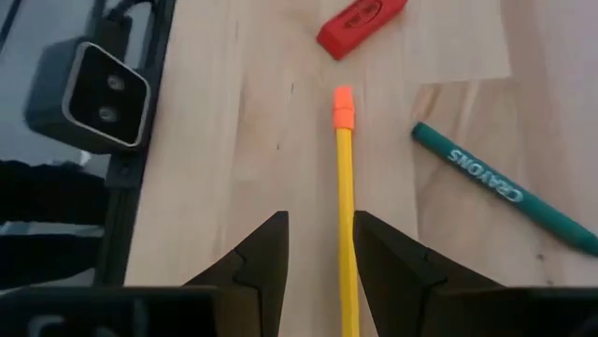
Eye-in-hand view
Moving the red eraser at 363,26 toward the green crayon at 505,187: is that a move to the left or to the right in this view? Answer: Right
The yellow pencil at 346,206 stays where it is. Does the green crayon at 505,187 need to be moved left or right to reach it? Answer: Left
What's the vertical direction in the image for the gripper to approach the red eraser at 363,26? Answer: Up
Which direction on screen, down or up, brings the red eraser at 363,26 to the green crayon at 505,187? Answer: Down
